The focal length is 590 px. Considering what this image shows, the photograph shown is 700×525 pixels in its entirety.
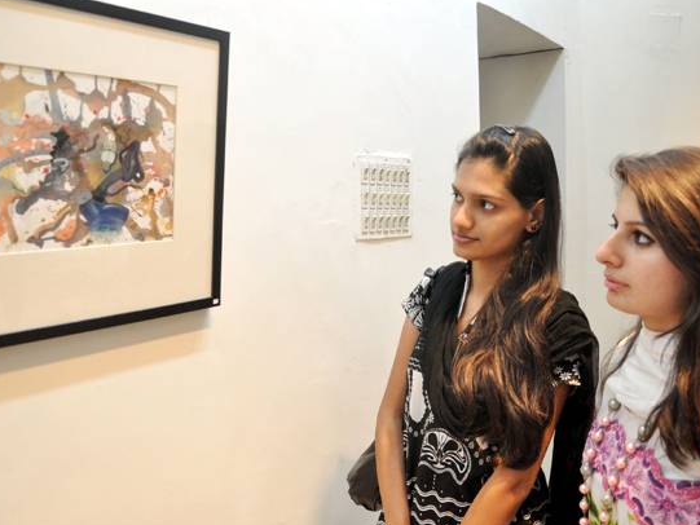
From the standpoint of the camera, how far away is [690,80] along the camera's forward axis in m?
2.41

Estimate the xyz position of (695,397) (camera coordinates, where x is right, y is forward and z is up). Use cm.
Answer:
(41, 70, -16)

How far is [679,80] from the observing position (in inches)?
95.4

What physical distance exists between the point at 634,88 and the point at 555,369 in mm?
1958

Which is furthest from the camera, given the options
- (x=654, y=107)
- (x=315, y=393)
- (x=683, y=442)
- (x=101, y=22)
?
(x=654, y=107)

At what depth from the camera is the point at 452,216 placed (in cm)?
110

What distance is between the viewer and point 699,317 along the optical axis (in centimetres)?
74

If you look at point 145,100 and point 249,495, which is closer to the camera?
point 145,100

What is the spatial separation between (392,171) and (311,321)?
461 millimetres

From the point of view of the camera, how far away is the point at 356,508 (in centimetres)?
146

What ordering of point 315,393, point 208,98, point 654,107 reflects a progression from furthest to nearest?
point 654,107
point 315,393
point 208,98

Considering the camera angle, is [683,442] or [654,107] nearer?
[683,442]

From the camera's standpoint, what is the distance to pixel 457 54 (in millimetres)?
1769

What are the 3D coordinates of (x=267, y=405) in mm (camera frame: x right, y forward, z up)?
(-172, 1211, -296)

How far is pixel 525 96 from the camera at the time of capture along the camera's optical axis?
8.53ft

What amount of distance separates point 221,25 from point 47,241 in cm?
52

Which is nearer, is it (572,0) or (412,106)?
(412,106)

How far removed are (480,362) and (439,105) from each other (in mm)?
920

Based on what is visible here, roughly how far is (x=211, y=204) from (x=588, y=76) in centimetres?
212

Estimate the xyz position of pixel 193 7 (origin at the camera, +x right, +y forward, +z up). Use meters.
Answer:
(-0.27, 1.02, 0.45)

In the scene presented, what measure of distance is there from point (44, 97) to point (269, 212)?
1.61 feet

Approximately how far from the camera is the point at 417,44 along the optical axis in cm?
160

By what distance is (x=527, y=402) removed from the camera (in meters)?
0.97
